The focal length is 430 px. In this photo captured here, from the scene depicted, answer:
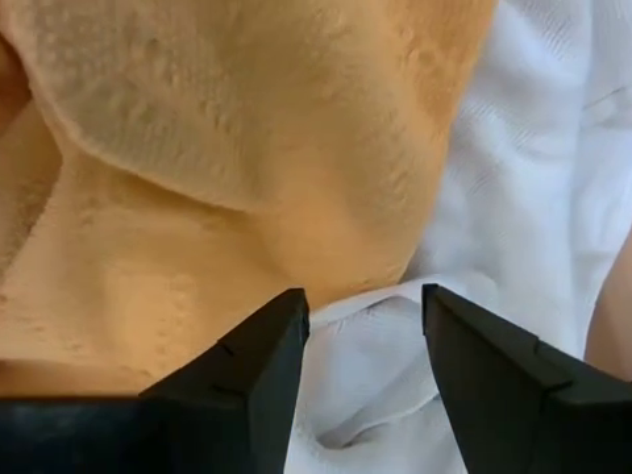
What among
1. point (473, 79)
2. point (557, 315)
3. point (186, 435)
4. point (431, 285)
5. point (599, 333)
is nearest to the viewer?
point (186, 435)

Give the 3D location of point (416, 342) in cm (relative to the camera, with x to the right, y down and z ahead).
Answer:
(3.6, 3.8, 15.2)

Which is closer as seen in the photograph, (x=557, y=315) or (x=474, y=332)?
(x=474, y=332)

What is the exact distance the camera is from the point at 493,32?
0.405 ft

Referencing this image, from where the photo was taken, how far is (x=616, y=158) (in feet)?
0.565

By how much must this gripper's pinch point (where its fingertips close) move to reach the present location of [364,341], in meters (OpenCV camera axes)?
(0.004, 0.018, 0.038)

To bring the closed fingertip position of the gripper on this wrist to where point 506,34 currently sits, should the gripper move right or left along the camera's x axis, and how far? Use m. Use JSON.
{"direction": "right", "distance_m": 0.044}

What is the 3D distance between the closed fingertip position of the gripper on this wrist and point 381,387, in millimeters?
57

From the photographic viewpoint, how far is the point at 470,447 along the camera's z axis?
0.079 meters

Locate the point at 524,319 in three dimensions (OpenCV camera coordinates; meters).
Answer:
(0.082, 0.032, 0.165)

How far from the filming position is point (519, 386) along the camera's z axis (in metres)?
0.061

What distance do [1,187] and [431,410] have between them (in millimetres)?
159

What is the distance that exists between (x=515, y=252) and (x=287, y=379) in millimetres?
113

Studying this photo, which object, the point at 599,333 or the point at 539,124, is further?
the point at 599,333

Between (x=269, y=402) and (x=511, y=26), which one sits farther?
(x=511, y=26)

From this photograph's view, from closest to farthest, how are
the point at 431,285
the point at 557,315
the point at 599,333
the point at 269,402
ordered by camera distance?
the point at 269,402 < the point at 431,285 < the point at 557,315 < the point at 599,333

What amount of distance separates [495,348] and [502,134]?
0.307 ft

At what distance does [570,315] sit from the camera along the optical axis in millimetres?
172

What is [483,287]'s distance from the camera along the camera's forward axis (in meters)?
0.158

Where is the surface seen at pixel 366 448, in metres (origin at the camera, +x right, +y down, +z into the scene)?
(0.018, 0.076, 0.153)

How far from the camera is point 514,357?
0.065 meters

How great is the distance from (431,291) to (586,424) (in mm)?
52

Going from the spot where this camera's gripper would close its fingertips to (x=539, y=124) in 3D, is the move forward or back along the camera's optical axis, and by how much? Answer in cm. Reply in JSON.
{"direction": "forward", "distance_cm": 3.0}

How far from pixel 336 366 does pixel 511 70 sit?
11.1cm

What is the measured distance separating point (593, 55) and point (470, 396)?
133 millimetres

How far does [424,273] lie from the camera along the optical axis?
0.152 m

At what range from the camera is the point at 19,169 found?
0.403 feet
